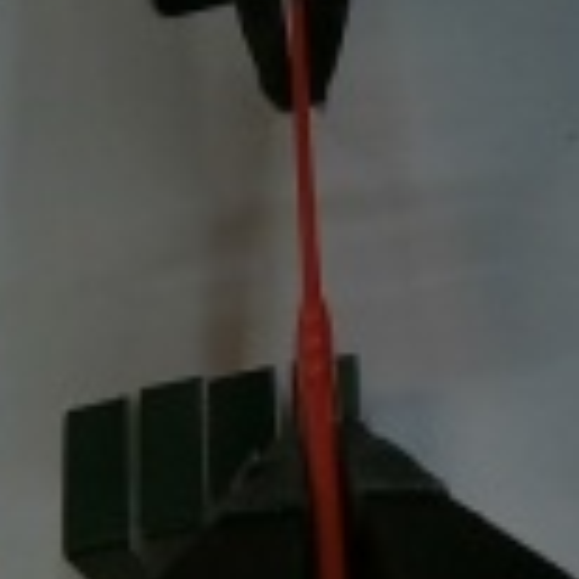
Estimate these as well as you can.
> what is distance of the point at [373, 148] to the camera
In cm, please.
Roughly 33.7 cm from the viewpoint.
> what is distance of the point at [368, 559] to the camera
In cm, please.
Roughly 9.8 cm from the viewpoint.
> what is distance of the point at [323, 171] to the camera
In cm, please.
Roughly 33.7 cm from the viewpoint.
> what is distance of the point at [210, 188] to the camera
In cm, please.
Roughly 34.6 cm from the viewpoint.
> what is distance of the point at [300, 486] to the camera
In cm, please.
Roughly 11.3 cm from the viewpoint.
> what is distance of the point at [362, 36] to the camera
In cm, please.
Roughly 35.8 cm from the viewpoint.
